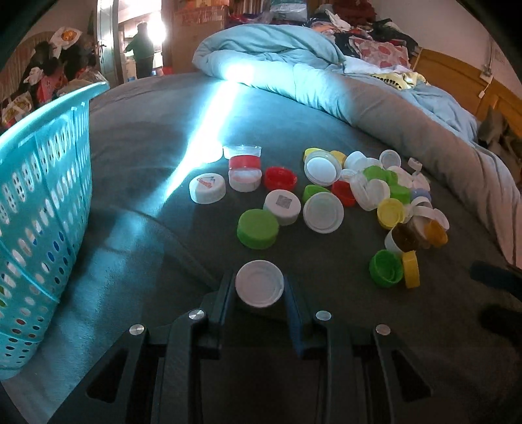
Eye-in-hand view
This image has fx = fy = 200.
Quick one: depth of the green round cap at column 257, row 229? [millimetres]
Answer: About 135 millimetres.
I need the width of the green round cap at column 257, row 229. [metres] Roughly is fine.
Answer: About 0.03 metres.
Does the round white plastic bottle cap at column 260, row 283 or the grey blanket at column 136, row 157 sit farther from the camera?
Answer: The grey blanket.
